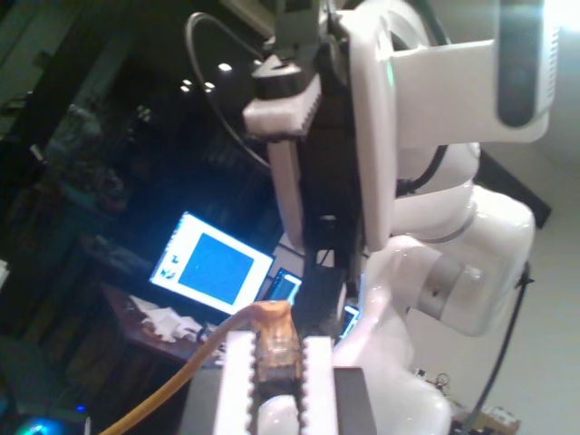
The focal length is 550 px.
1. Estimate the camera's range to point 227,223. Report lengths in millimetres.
3007
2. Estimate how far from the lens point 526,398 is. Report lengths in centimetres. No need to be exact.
300
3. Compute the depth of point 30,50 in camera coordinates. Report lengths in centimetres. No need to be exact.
276
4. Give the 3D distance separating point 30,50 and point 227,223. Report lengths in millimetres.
1296
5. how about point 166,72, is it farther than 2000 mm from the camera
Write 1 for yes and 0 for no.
1
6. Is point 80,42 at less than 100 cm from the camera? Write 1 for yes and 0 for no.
0
